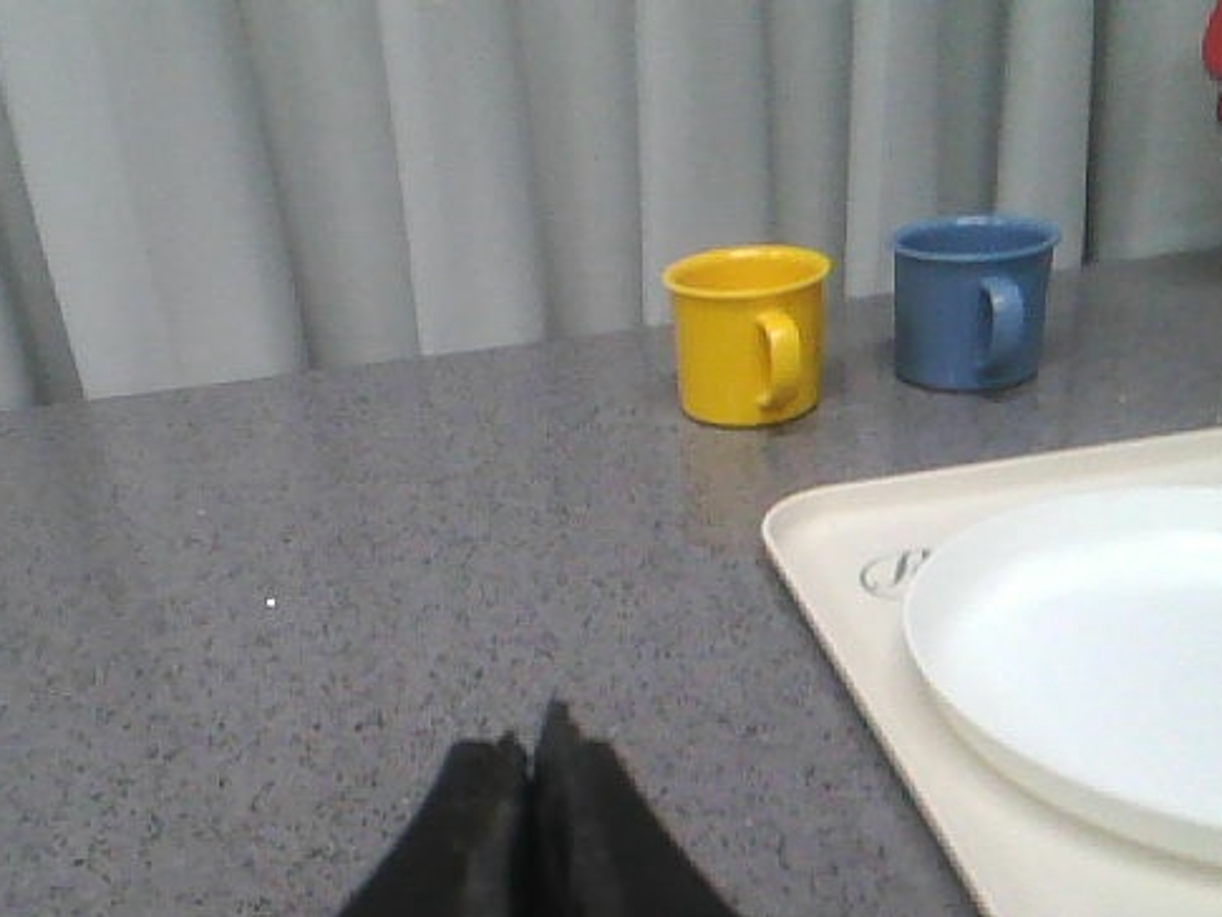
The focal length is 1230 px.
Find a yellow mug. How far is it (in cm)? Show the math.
Location: (749, 336)
Opposite edges: (676, 336), (825, 336)
Span in the image = 825 - 676 = 149 px
Actual span ≈ 6.7 cm
Depth = focal length × actual span / span in the image = 1230 × 6.7 / 149 = 55.3 cm
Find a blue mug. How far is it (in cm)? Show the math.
Location: (976, 303)
Opposite edges: (895, 300), (1043, 307)
Span in the image = √((1043 - 895)² + (307 - 300)²) = 148 px
Actual span ≈ 6.5 cm
Depth = focal length × actual span / span in the image = 1230 × 6.5 / 148 = 54.0 cm
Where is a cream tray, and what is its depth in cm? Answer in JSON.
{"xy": [988, 882], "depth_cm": 28.8}
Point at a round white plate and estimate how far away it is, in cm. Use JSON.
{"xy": [1140, 643], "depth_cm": 38.1}
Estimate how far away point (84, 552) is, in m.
0.531
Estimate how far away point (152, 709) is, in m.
0.415
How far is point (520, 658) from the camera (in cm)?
41.7
